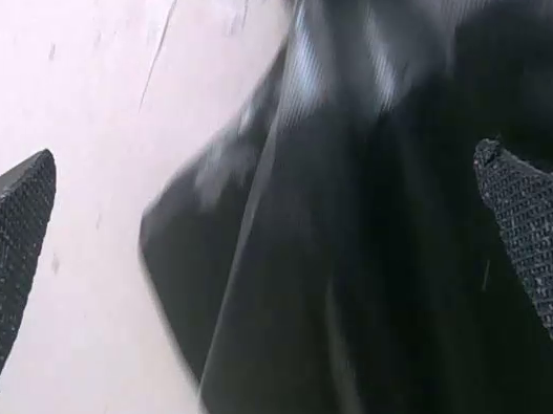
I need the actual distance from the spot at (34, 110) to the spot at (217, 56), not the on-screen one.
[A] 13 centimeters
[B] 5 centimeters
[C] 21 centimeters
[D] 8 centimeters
[A]
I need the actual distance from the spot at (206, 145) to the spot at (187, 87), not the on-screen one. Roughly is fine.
2 centimeters
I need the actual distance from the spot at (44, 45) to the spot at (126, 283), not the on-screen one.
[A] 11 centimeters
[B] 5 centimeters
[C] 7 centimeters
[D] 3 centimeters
[A]
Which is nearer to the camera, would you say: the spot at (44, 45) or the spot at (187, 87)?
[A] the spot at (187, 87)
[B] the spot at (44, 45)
[A]
